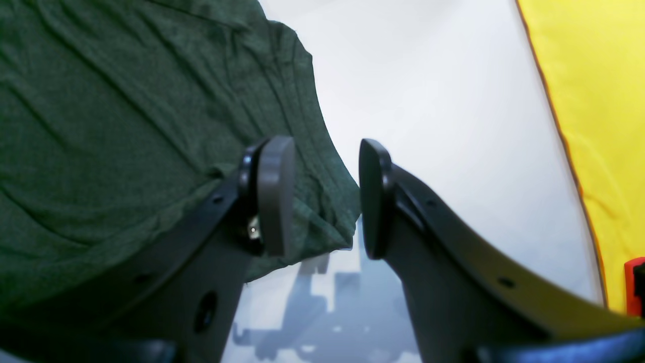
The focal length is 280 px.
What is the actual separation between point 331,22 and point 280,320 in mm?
278

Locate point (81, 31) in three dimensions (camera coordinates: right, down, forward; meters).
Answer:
(-0.229, -0.143, 0.258)

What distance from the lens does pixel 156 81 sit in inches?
10.12

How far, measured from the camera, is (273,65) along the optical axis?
258 mm

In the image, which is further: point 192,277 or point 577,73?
point 577,73

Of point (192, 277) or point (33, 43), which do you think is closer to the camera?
point (192, 277)

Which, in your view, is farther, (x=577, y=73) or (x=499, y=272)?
(x=577, y=73)

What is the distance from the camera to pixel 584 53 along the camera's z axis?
0.872 ft

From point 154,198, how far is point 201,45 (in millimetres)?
148

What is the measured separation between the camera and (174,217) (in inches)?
9.17

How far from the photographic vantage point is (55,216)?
0.797 feet

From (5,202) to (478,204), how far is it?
425mm

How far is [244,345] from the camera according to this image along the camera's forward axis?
237mm

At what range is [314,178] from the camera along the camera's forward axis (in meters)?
0.251

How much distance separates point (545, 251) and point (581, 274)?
0.127ft

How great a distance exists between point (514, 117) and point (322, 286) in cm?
23.9

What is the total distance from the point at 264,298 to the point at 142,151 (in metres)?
0.173

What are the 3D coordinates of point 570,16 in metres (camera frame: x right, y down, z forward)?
(0.245, -0.163, 0.268)

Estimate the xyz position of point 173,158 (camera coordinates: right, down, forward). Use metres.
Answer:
(-0.137, -0.021, 0.252)

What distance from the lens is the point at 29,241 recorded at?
0.237 meters

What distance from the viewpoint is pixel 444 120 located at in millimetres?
260
